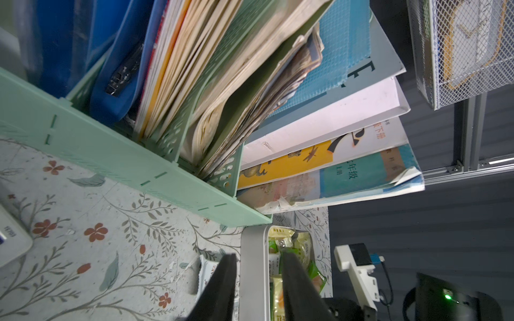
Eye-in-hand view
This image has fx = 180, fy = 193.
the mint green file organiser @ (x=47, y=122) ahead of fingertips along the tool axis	2.6 inches
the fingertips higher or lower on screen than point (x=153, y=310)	Higher
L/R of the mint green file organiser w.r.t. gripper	Left
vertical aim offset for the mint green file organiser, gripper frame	2.1 inches up
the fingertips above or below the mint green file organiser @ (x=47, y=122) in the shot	Below
